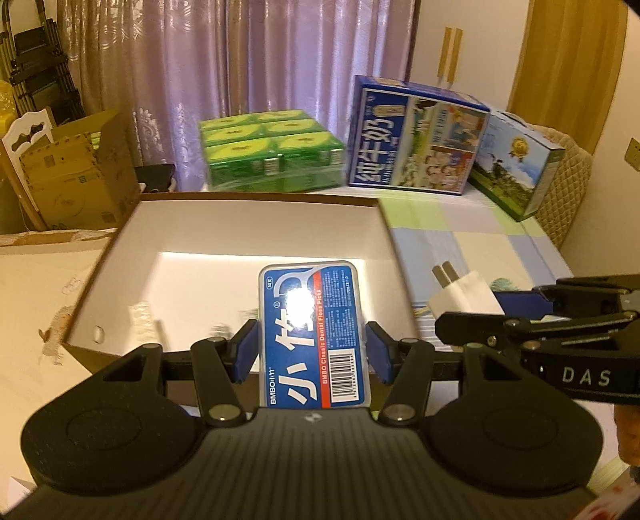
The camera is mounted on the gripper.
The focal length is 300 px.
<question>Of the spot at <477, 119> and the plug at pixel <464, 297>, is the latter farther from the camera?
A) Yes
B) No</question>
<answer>B) No</answer>
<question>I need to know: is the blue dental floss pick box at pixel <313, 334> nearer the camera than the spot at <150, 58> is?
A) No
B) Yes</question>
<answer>B) Yes</answer>
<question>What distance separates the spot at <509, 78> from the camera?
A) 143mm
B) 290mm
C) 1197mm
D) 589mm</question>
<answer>D) 589mm</answer>
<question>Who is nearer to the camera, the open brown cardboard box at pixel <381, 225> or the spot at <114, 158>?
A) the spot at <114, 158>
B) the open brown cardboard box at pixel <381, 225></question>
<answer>B) the open brown cardboard box at pixel <381, 225></answer>
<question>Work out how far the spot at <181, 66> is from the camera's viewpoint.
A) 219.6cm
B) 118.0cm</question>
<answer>B) 118.0cm</answer>
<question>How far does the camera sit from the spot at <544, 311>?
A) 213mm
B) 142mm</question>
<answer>B) 142mm</answer>
